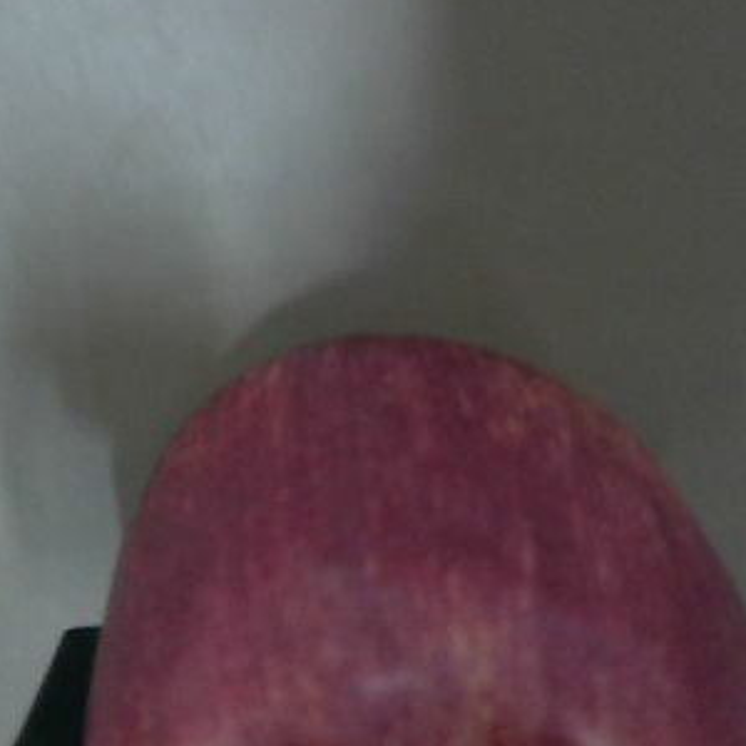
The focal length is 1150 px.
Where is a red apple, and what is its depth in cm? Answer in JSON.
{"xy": [421, 607], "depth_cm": 12.5}
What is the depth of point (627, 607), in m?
0.13
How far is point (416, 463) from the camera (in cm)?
14.1
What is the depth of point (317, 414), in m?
0.15
